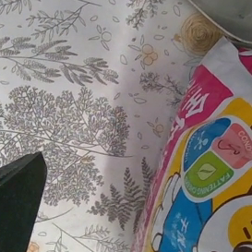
Given the point at x=1, y=184 and the point at x=58, y=91, the farther one from the lens is the point at x=58, y=91.
Along the camera's viewing axis, the point at x=246, y=58 is 30 centimeters out.
When the point at x=166, y=210 and the point at x=15, y=132 are compared by distance to the camera, the closer is the point at x=166, y=210.
From the lens, the point at x=35, y=31 is about 32 centimeters away.
The straight-line distance between the point at x=246, y=58 and the point at x=58, y=91 is 16 centimeters.
The point at x=157, y=16 is at a depth of 34 centimeters.
Taking depth into account, the point at x=166, y=210 and the point at x=1, y=184 are 16 centimeters apart.
